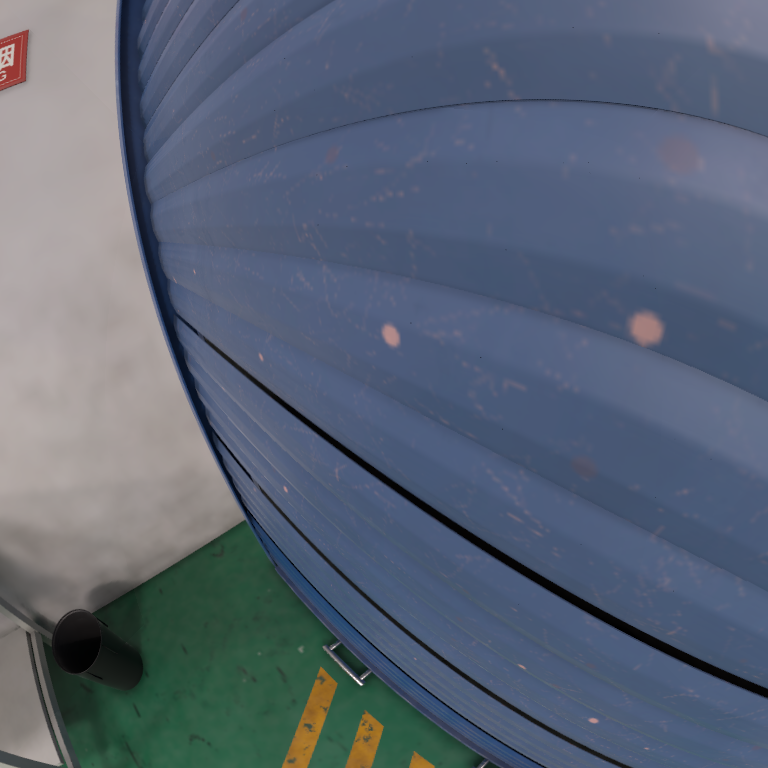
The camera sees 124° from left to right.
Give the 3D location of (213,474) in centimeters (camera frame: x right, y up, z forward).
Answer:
(-63.0, -33.5, 118.0)

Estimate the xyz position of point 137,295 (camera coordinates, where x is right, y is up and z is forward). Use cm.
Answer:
(-67.8, 24.3, 79.2)

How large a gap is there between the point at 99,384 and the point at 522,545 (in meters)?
1.077

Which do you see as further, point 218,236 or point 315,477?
point 315,477

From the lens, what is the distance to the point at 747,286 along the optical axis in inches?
2.42

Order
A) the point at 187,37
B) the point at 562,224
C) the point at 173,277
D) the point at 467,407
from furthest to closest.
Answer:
the point at 173,277
the point at 187,37
the point at 467,407
the point at 562,224

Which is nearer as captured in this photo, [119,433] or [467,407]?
[467,407]

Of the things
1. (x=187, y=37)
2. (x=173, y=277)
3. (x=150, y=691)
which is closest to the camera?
(x=187, y=37)

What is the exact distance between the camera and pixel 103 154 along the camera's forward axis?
0.561 meters

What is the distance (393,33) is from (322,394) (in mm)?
248

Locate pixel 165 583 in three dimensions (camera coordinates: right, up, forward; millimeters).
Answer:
(-869, -793, 1068)

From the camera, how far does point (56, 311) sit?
62.8cm

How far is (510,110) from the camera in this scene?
0.313ft

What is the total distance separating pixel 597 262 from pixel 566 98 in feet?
0.191

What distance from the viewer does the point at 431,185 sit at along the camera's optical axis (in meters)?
0.129

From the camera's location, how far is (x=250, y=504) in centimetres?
87.4

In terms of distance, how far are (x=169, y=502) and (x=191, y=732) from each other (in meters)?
0.828

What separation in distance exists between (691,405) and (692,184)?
2.90 inches

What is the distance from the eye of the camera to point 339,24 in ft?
0.361

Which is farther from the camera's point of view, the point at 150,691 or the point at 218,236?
the point at 150,691

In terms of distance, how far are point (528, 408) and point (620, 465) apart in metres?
0.048

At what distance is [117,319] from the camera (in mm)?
770

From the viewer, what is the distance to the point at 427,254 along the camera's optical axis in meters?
0.151
